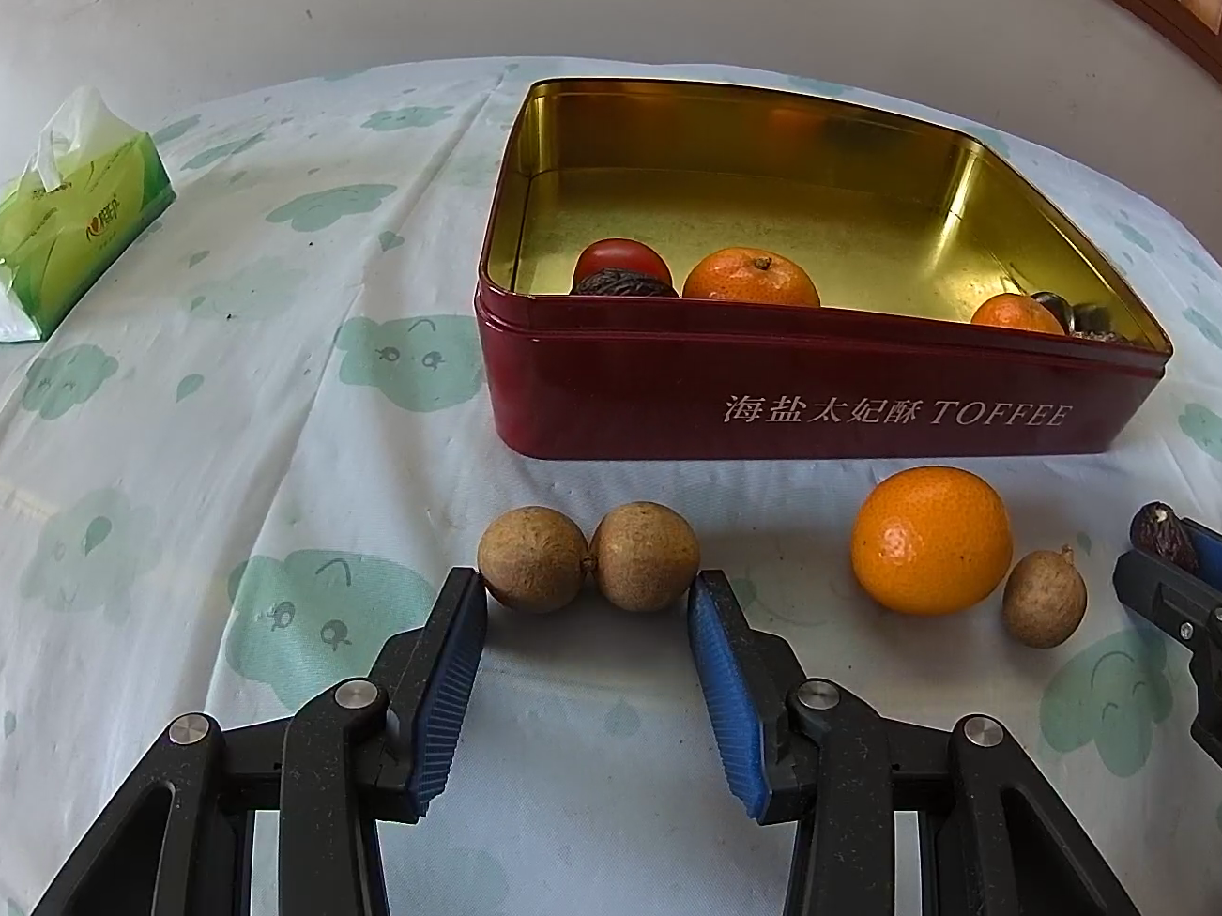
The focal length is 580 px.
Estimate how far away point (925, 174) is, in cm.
25.0
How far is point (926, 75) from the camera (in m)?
0.46
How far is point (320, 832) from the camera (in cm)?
4.9
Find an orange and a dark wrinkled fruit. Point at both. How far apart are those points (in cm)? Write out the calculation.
Orange: pixel (933, 546), depth ≈ 10.7 cm
Dark wrinkled fruit: pixel (609, 280), depth ≈ 14.3 cm
Offset across the image ≈ 9.3 cm
Depth offset = 14.3 - 10.7 = 3.6 cm
Total distance = √(offset across the image² + depth offset²) = √(9.3² + 3.6²) = 10.0 cm
